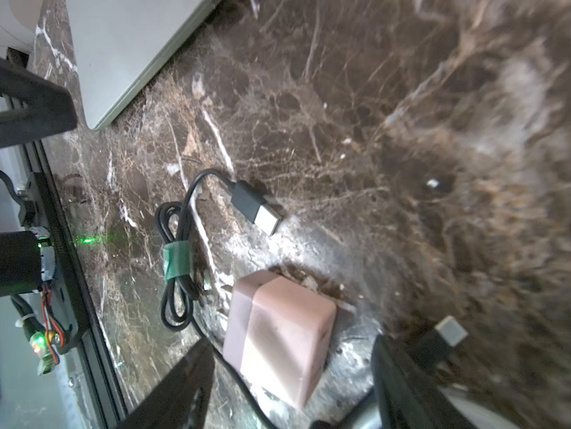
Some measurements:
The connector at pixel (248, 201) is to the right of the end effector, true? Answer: No
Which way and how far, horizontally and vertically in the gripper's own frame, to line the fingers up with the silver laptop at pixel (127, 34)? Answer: Left: 12.4 cm, up: 11.8 cm
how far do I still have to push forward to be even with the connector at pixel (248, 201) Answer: ~5.7 cm
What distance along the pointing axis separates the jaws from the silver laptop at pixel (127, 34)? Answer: ~14.9 cm
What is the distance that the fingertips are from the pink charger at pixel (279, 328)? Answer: ~1.0 cm
